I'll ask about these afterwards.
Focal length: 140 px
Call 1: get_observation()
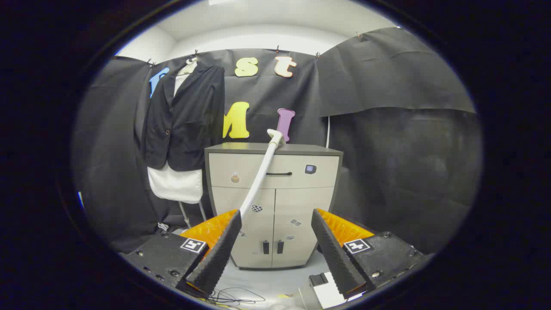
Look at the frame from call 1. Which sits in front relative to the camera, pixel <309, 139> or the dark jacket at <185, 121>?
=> dark jacket at <185, 121>
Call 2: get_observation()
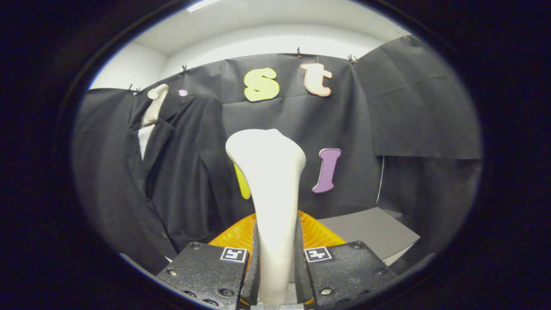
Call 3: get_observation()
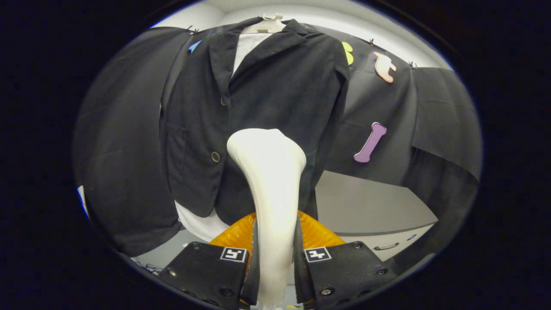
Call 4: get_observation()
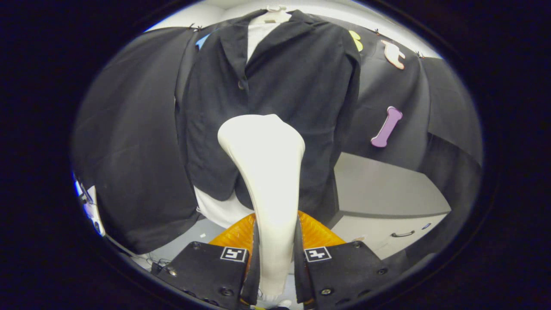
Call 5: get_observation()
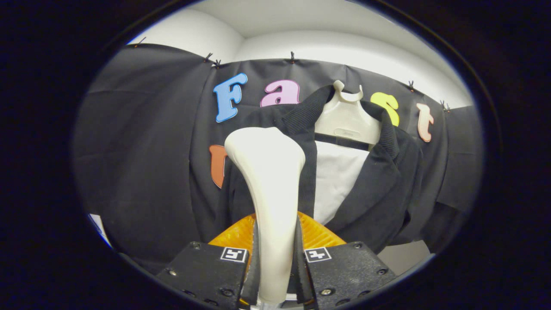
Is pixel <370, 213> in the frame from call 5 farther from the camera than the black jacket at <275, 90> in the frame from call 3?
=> nope
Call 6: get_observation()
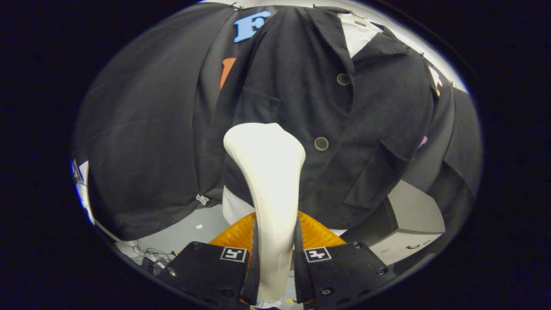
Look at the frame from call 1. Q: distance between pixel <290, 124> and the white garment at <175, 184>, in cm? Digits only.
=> 95.0
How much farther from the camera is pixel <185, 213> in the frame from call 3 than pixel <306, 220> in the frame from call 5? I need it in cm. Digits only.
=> 19.9
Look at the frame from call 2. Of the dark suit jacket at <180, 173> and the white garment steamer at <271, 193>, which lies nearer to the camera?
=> white garment steamer
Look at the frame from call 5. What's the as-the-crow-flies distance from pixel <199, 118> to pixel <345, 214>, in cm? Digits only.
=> 89.7
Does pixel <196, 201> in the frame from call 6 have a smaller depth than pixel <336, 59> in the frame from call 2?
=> nope
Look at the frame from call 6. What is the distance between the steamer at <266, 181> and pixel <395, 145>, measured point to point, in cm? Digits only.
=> 21.5
